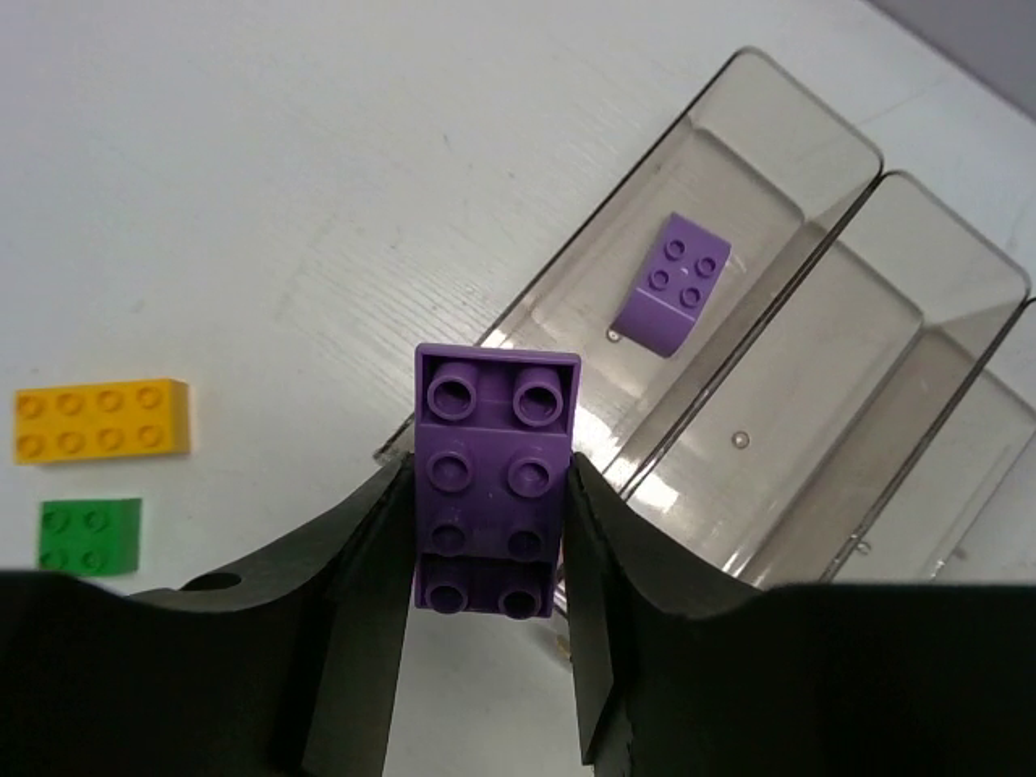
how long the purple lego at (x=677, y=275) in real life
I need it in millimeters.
Approximately 61 millimetres

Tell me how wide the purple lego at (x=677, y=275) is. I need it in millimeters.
Approximately 32 millimetres

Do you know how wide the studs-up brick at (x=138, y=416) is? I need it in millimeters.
Approximately 31 millimetres

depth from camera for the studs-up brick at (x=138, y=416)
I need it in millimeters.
Approximately 265 millimetres

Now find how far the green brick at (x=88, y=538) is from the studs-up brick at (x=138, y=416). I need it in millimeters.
Approximately 53 millimetres

